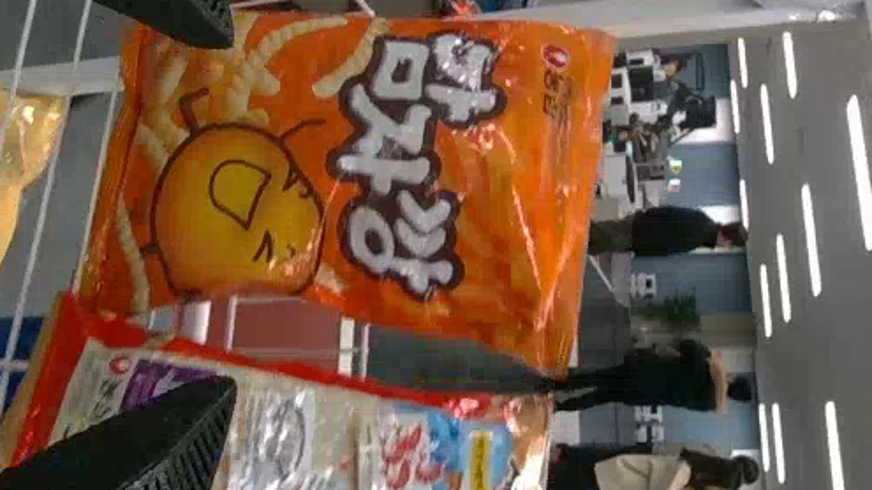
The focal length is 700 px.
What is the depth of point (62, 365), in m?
0.256
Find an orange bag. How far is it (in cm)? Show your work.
Location: (349, 180)
Opposite edges: (112, 140), (593, 201)
Span in pixels = √((593 − 112)² + (201 − 140)²) = 485 px
Real span ≈ 21.1 cm
Depth = focal length × real span / span in pixels = 700 × 21.1 / 485 = 30.5 cm
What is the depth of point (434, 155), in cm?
28.4
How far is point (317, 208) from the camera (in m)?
0.283
